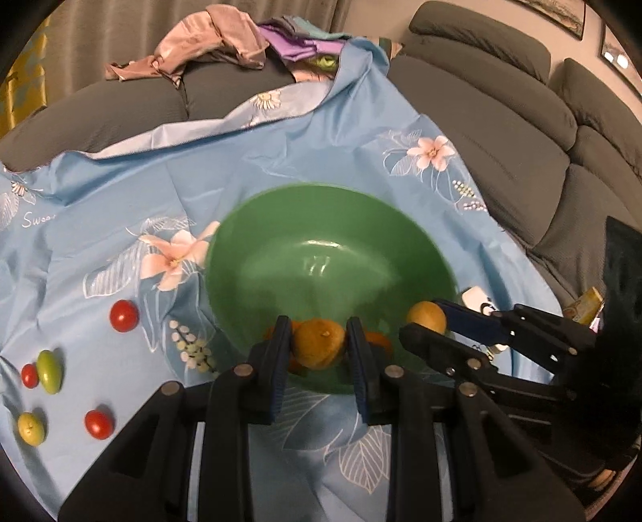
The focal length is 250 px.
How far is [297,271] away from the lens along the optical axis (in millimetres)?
264

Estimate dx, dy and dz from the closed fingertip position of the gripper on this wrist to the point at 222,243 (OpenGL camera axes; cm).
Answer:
(-8.1, 5.0, -5.8)

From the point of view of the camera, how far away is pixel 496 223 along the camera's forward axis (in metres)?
0.441

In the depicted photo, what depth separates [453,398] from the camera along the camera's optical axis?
0.208 ft

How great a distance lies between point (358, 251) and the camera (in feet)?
0.935

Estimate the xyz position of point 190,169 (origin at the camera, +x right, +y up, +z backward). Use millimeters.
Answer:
(-228, 162, -363)

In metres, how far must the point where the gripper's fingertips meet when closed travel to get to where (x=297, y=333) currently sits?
0.025

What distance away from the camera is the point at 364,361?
0.083 meters

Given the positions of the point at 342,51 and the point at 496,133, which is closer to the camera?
the point at 342,51

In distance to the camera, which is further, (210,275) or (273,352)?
(210,275)

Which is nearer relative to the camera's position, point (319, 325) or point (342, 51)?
point (319, 325)

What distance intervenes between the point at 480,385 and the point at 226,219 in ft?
0.675

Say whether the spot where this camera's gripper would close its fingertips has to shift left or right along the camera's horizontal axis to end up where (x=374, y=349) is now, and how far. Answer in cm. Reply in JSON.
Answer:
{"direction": "right", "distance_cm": 2.1}

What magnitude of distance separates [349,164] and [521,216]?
1.549 ft

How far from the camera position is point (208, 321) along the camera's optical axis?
0.200 meters

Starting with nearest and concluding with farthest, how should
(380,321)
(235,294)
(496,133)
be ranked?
(235,294) → (380,321) → (496,133)

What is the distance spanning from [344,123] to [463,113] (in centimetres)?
35.3

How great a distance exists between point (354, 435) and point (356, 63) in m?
0.689

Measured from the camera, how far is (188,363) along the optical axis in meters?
0.153

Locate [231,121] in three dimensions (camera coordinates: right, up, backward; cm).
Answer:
(-17.8, 27.9, -40.5)

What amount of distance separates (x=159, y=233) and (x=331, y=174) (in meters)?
0.322

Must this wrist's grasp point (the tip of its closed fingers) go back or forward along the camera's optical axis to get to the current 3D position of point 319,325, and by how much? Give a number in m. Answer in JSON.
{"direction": "back", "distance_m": 0.021}

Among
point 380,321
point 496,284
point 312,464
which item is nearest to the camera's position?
point 312,464

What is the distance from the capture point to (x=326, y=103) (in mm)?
495

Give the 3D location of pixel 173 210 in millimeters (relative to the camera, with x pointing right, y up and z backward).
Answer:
(-202, 71, -286)

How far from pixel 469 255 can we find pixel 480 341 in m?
0.285

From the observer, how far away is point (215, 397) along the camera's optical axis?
6.1 centimetres
